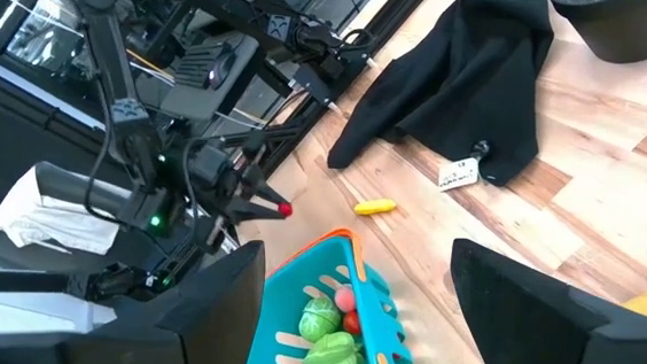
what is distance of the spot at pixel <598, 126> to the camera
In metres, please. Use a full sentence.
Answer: The distance from the camera to the spot at pixel <598, 126> is 0.359 m.
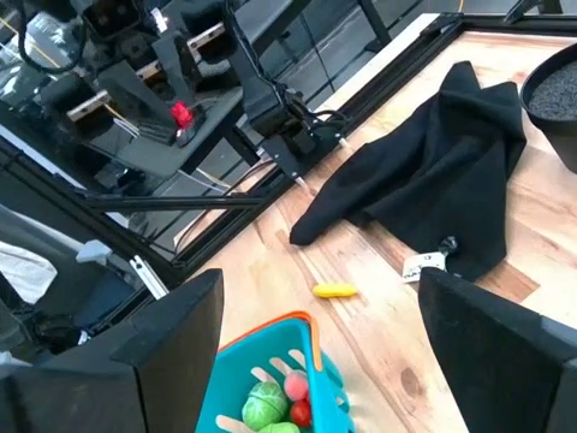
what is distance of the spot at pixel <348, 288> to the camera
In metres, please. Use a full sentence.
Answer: The distance from the camera to the spot at pixel <348, 288> is 0.495 m.
